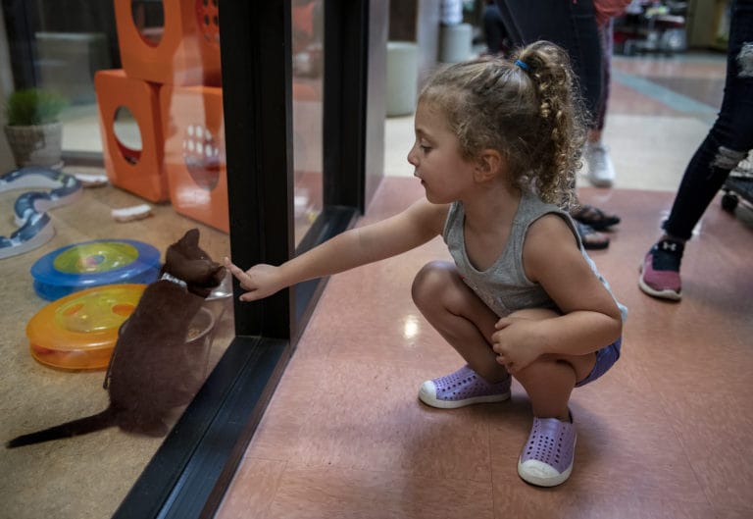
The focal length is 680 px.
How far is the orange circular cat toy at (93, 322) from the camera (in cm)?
121.9
